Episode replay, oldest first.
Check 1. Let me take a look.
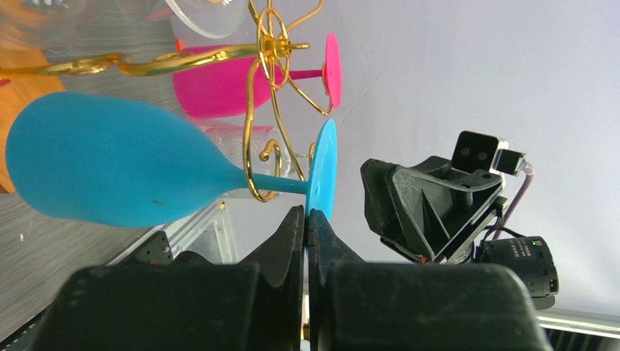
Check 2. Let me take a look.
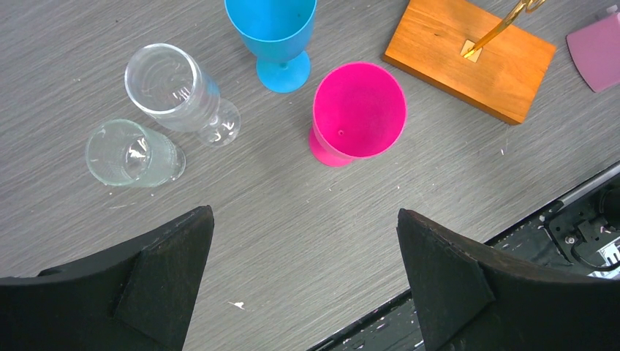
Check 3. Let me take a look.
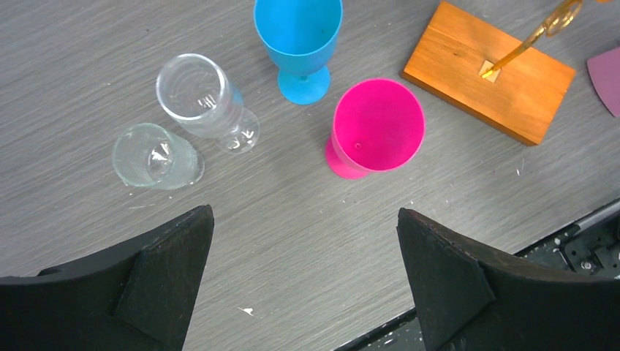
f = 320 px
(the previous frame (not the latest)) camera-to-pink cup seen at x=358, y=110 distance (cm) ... 34.9
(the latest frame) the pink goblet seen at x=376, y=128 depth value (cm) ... 36.3
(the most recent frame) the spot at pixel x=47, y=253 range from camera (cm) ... 42.8
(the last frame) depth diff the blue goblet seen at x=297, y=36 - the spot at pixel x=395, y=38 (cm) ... -8.6
